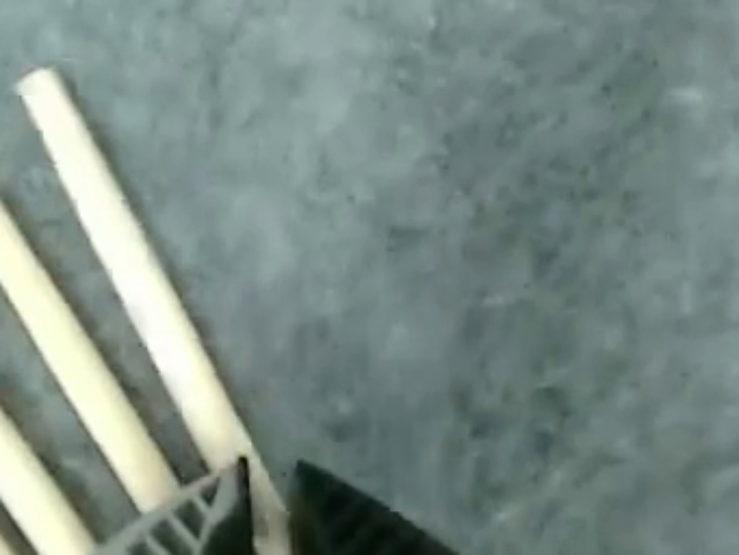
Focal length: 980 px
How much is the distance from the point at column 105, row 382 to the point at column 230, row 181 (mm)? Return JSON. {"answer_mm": 28}
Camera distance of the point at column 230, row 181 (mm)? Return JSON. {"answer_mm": 118}
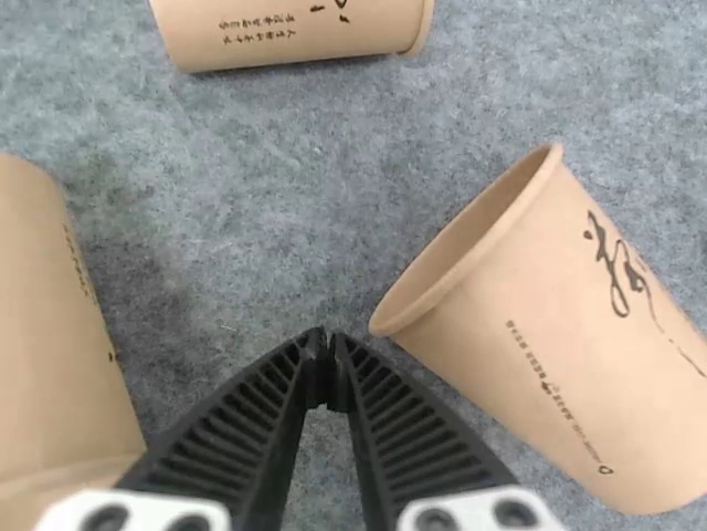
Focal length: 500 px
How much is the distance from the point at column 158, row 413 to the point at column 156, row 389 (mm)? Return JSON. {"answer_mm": 7}
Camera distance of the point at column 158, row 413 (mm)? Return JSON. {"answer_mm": 150}
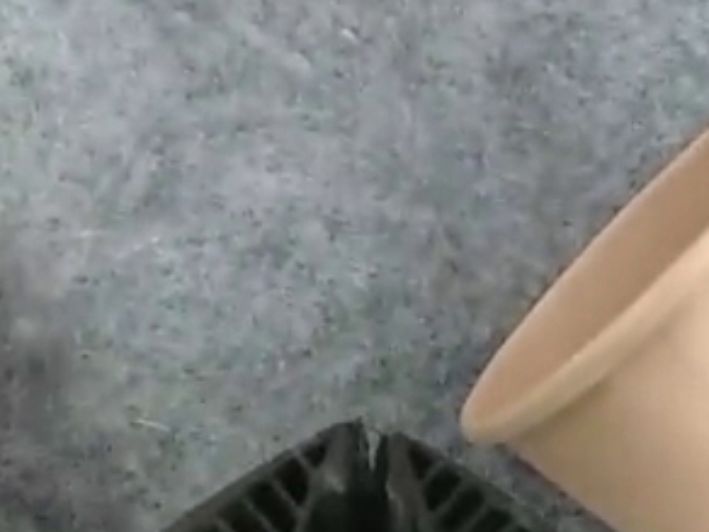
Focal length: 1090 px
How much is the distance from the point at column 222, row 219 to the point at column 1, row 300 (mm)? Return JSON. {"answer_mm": 35}
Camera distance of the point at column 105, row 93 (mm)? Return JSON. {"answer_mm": 183}
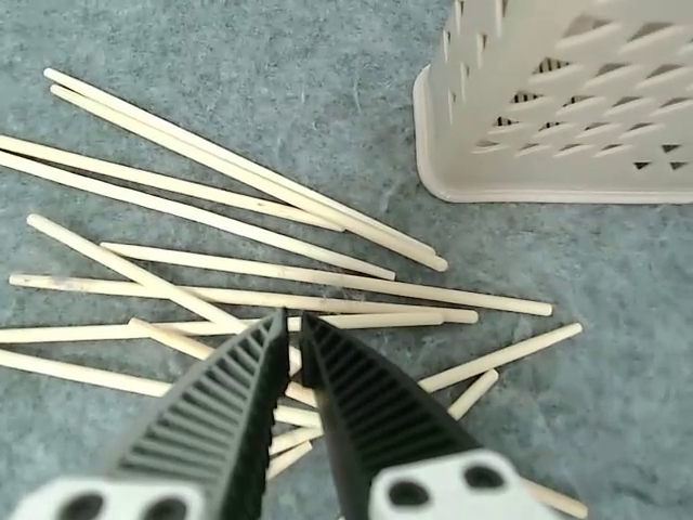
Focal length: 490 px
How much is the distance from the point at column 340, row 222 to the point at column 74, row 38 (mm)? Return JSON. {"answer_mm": 161}
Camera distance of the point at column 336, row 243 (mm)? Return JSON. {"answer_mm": 218}
